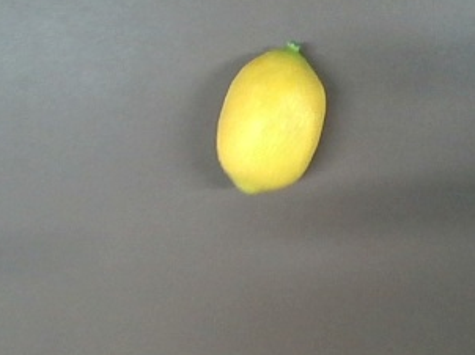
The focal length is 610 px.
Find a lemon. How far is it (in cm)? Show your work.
Position in the image: (271, 118)
Endpoints: (271, 51), (271, 189)
Size in pixels = 189 - 51 = 138 px
True size ≈ 8.4 cm
Distance from the camera = focal length · true size / size in pixels = 610 · 8.4 / 138 = 37.1 cm
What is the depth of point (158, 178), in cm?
41.5
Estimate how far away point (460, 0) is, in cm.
38.5
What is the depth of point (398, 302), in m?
0.43
